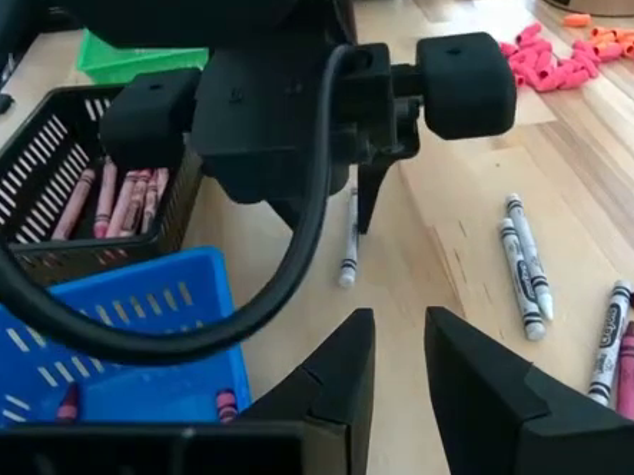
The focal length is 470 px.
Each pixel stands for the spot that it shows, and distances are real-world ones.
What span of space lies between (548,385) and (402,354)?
0.529 ft

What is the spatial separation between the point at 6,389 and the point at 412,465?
6.89 inches

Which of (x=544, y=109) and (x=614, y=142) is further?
(x=544, y=109)

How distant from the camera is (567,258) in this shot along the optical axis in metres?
0.251

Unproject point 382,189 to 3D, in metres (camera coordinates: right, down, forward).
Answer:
(0.045, -0.032, 0.309)

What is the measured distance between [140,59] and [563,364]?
338 mm

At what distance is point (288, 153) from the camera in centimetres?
14.4

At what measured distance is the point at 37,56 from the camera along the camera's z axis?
0.514 metres

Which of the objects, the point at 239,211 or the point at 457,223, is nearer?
the point at 457,223

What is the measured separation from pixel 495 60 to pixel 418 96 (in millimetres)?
37

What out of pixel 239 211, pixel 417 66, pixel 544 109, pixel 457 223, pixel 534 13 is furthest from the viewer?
pixel 534 13

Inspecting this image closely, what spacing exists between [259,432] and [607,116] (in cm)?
40.0

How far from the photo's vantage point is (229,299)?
18.6cm

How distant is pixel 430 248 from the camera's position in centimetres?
26.8

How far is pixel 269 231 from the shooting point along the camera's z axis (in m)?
0.293

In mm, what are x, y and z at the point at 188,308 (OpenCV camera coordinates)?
(-58, 32, 218)

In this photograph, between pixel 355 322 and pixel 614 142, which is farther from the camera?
pixel 614 142

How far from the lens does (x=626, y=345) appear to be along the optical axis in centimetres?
20.4

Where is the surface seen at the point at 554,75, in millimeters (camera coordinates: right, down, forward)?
(200, -137, 375)

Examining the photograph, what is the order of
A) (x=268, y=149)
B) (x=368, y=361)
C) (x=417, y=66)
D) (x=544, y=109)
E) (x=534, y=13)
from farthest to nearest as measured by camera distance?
(x=534, y=13) > (x=544, y=109) > (x=417, y=66) > (x=268, y=149) > (x=368, y=361)

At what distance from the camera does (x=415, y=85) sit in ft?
0.663

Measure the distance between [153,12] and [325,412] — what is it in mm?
86

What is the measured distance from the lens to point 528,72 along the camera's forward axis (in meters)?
0.382
